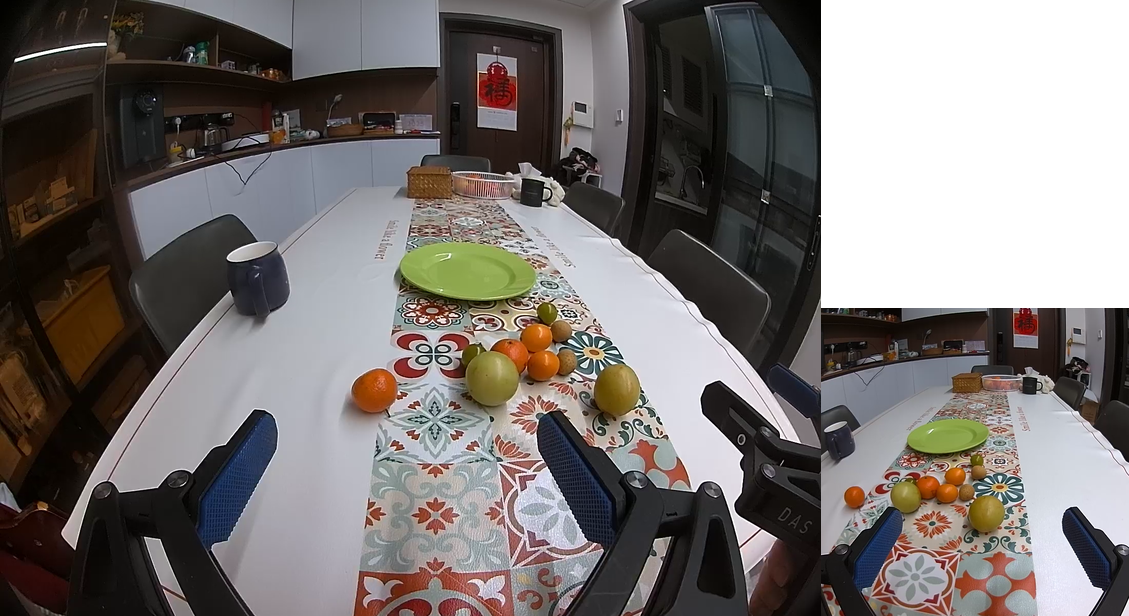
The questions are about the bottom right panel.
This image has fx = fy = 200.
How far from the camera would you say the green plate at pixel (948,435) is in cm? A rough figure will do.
54 cm.

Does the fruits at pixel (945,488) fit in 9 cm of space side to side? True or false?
True.

